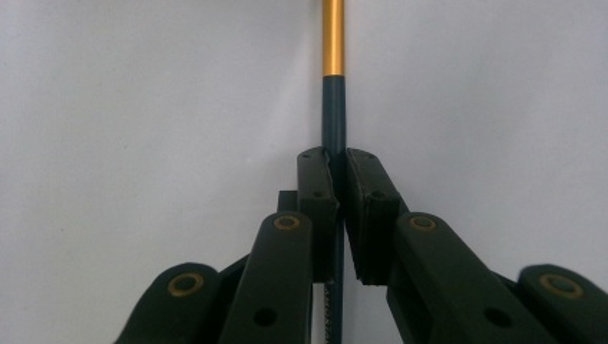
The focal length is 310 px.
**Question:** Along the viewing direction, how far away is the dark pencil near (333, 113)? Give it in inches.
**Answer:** 3.9 in

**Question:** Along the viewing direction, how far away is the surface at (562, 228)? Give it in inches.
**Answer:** 4.5 in

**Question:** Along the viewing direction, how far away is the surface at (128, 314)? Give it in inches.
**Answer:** 4.4 in

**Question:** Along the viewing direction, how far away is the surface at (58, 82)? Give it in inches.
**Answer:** 4.3 in

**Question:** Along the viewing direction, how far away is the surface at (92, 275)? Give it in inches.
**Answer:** 4.4 in

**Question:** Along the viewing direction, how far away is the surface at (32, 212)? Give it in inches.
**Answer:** 4.3 in

